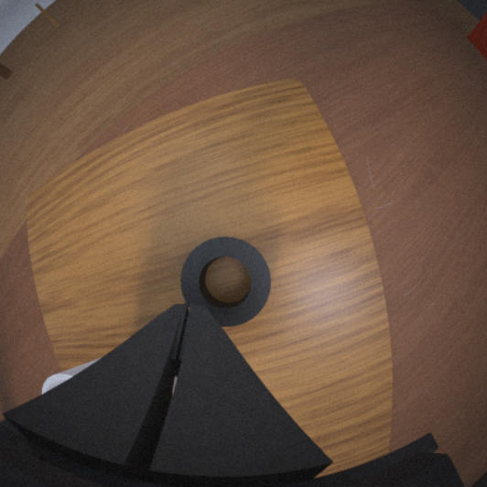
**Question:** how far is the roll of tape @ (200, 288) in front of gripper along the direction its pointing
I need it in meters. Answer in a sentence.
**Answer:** The axial distance from the jaws to the roll of tape @ (200, 288) is 0.041m.

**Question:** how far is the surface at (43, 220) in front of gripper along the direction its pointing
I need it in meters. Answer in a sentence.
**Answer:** The axial distance from the jaws to the surface at (43, 220) is 0.101m.

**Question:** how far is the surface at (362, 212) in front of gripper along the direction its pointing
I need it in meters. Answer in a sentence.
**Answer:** The axial distance from the jaws to the surface at (362, 212) is 0.061m.

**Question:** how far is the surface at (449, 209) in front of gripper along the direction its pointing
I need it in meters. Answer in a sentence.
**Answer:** The axial distance from the jaws to the surface at (449, 209) is 0.052m.

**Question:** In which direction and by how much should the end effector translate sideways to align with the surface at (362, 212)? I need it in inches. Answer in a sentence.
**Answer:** Compared with the fingertips, the surface at (362, 212) sits off to the side by 4.6in to the right.

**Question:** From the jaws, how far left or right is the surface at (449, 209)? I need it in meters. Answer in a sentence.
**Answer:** To line the gripper up with the surface at (449, 209), it needs to move 0.216m to the right.

